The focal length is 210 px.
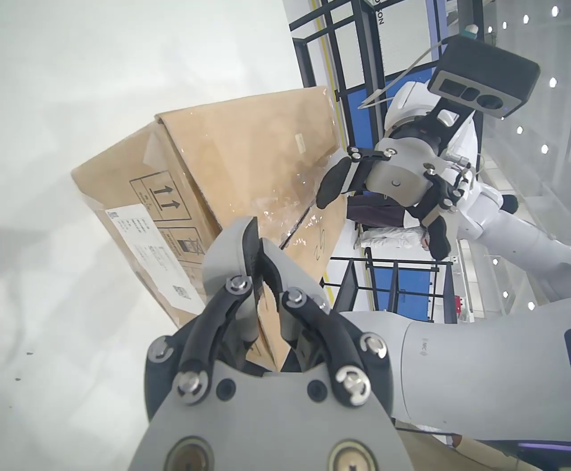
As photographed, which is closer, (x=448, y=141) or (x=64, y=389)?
(x=64, y=389)

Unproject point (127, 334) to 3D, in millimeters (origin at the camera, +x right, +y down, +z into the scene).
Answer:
(-168, 110, 239)

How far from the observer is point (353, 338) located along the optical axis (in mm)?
72

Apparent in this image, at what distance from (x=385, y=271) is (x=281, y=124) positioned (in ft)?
12.347

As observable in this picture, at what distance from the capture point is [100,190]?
17.8 cm

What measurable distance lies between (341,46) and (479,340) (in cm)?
315.2

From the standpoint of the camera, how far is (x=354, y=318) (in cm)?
57.5

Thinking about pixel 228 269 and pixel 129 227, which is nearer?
pixel 228 269

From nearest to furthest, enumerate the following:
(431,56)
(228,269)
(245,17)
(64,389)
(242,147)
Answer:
(228,269)
(242,147)
(64,389)
(245,17)
(431,56)

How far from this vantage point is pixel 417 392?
1.280 feet

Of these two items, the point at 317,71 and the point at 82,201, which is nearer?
the point at 82,201

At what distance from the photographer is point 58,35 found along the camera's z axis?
6.82 inches

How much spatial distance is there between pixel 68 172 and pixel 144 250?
0.105 meters

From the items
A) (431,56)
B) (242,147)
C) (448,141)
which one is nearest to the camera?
(242,147)

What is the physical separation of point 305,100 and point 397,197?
148mm

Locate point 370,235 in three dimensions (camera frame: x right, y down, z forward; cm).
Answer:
(152.0, -5.4, 332.1)

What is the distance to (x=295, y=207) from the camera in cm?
21.9

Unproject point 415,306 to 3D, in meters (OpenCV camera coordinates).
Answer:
(2.297, 1.079, 3.354)

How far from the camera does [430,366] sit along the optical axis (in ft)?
1.284

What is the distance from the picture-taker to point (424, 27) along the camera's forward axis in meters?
1.885

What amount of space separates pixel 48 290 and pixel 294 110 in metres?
0.290

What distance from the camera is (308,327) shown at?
3.06 inches

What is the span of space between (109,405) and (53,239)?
0.187 m
